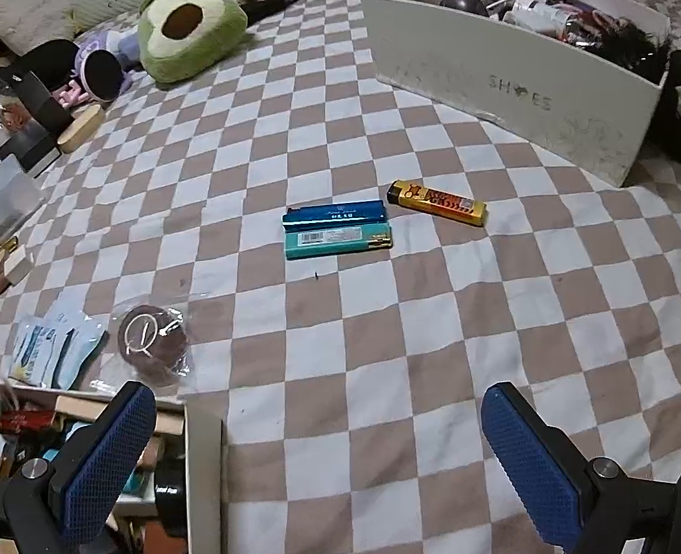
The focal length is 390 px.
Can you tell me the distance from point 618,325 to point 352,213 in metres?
0.219

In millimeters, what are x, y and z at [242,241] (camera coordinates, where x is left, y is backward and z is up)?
(80, -307, 29)

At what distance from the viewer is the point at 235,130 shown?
394 mm

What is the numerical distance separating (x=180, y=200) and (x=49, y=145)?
33.2 cm

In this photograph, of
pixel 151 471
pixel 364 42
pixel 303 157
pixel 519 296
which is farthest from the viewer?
pixel 364 42

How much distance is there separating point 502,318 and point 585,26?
36.8 cm

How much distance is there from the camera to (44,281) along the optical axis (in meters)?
0.326

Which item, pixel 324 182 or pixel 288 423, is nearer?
pixel 288 423

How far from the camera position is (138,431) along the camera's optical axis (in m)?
0.091

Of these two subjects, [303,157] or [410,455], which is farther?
[303,157]

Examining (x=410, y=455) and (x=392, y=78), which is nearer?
(x=410, y=455)

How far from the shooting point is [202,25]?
0.432m

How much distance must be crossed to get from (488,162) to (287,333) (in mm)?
230

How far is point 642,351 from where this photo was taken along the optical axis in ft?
0.670

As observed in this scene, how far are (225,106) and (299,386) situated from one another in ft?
1.174

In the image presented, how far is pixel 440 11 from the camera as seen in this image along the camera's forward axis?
0.921 ft

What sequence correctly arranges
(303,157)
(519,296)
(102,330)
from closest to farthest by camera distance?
(519,296), (102,330), (303,157)

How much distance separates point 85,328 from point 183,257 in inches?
4.31

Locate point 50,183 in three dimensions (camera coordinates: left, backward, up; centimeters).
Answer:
(41.9, -43.1, 13.7)

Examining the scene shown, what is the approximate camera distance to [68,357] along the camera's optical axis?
26.0 cm

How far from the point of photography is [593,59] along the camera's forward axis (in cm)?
21.4

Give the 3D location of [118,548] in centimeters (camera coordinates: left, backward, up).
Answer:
(12.4, -15.2, -15.7)

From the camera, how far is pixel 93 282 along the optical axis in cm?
31.1
